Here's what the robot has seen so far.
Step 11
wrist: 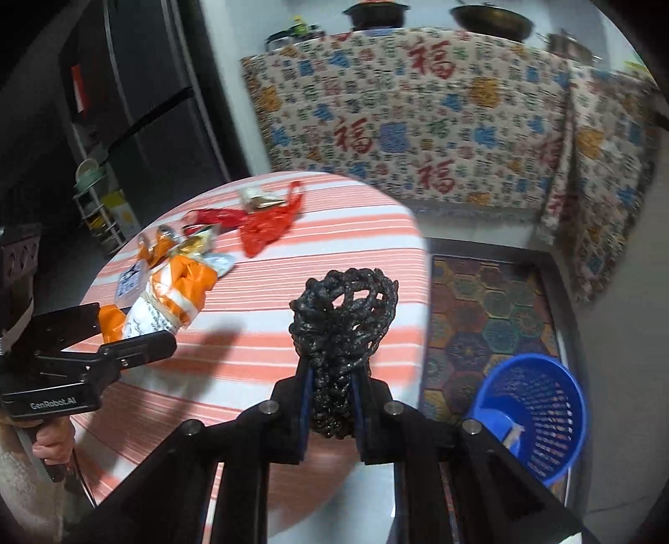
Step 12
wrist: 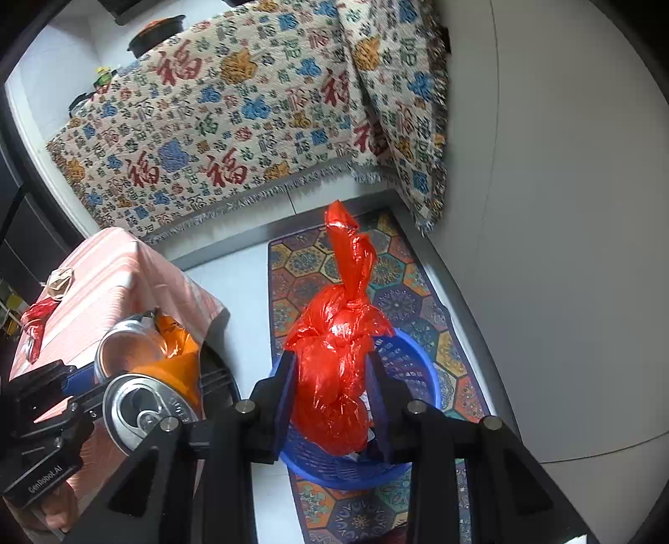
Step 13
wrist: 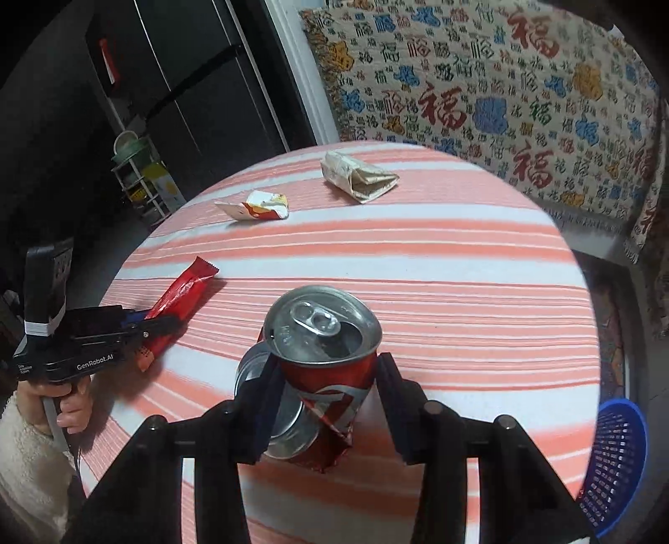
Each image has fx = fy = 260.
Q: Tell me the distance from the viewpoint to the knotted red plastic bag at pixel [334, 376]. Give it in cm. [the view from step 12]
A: 10.6 centimeters.
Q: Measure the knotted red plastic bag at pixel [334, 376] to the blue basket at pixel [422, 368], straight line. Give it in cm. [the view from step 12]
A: 28.5 centimeters.
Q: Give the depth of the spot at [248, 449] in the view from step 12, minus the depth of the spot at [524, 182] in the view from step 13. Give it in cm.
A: -43.0 centimeters.
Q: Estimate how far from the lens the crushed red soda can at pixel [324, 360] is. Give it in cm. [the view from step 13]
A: 9.3 centimeters.
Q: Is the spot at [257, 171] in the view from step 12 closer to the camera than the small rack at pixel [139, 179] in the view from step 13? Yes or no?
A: Yes.
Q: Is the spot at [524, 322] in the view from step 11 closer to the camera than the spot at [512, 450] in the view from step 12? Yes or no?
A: No.
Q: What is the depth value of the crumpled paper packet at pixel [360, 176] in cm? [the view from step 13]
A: 25.8 centimeters.
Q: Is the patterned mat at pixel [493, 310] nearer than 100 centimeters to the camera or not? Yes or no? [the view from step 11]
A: Yes.
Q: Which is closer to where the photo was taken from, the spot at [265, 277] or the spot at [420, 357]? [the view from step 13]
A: The spot at [420, 357].
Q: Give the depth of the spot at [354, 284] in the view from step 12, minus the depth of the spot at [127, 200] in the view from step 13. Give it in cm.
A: -145.7 centimeters.
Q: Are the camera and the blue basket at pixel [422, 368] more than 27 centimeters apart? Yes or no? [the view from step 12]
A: Yes.
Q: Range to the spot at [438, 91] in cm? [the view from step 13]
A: 42.7 centimeters.
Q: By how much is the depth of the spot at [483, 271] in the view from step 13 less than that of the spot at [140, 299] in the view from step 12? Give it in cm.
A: 12.2 centimeters.
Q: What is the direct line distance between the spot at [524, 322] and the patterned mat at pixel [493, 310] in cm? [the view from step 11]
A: 12.0 centimeters.
